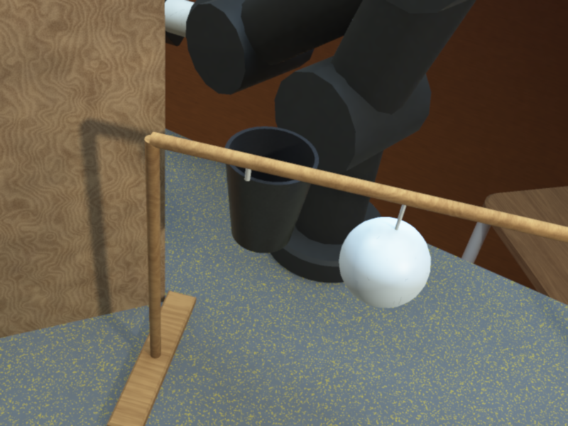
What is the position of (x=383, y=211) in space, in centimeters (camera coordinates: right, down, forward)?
(29.7, -0.5, 197.9)

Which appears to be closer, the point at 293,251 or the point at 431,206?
the point at 431,206

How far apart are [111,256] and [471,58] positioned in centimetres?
244.9

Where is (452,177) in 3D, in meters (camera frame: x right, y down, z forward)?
(0.548, -0.114, 2.143)

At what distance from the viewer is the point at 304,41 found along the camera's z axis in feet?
2.21

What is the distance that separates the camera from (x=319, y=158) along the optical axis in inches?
25.20

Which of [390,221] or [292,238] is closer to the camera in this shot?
[390,221]

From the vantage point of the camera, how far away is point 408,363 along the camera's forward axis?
673 mm

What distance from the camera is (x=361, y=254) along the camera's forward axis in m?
0.46

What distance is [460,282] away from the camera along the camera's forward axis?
76.5 cm

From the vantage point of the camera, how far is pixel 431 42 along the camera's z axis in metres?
0.55

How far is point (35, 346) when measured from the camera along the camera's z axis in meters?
0.63

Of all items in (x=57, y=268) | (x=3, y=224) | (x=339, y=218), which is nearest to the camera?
(x=3, y=224)

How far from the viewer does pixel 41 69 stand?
469 mm

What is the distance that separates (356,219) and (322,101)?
168 millimetres

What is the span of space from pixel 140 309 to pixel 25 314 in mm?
111
